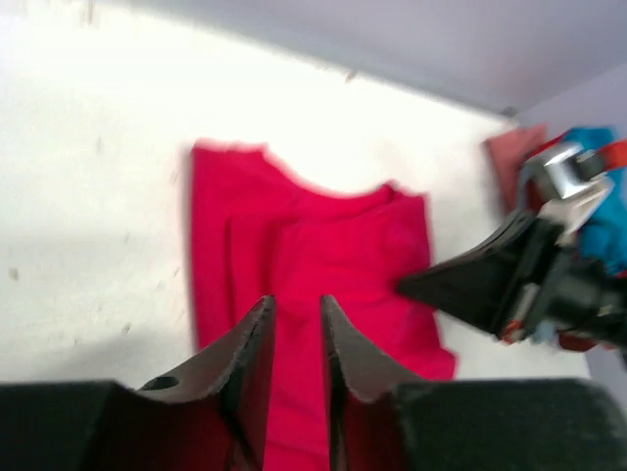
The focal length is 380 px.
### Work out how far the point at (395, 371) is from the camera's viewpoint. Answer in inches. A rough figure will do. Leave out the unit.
3

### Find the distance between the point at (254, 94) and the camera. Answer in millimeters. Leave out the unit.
290

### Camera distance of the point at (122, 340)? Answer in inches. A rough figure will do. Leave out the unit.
8

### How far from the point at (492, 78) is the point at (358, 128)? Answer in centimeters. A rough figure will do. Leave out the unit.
31

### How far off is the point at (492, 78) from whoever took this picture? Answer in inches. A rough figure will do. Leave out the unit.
22

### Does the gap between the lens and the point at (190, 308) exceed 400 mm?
no

